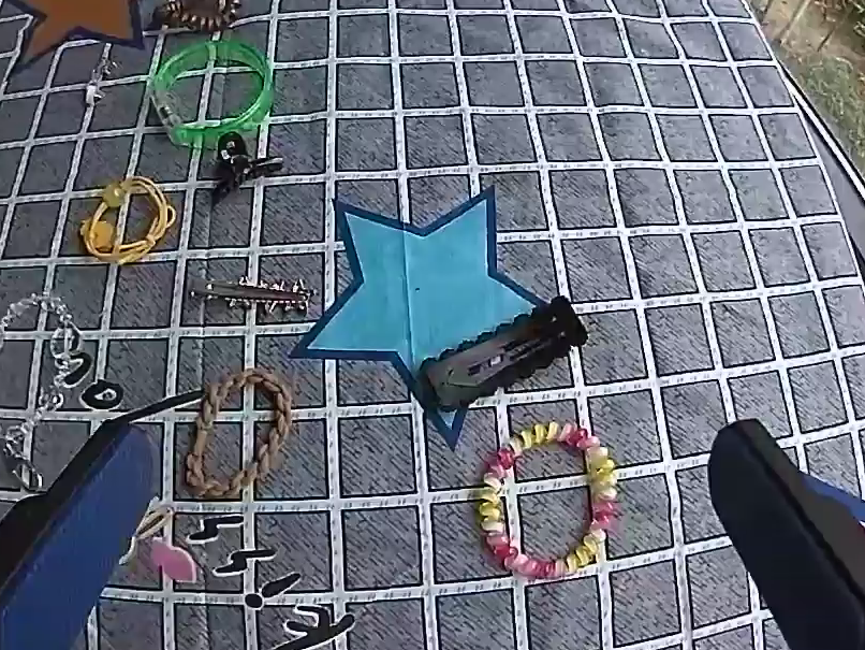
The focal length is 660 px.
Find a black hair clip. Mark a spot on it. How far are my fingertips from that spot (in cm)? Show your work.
Where the fingertips would meet: pixel (433, 421), depth ≈ 12.9 cm
Black hair clip: pixel (519, 347), depth ≈ 31.3 cm
Forward = object depth − fingertip depth = 31.3 − 12.9 = 18.4 cm
Right of the fingertips ≈ 4.3 cm
Down from the fingertips ≈ 1.6 cm
Total distance = √(forward² + right² + down²) = √(18.4² + 4.3² + 1.6²) = 19.0 cm
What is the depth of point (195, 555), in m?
0.261
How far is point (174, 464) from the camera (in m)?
0.281
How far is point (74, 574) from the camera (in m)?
0.074
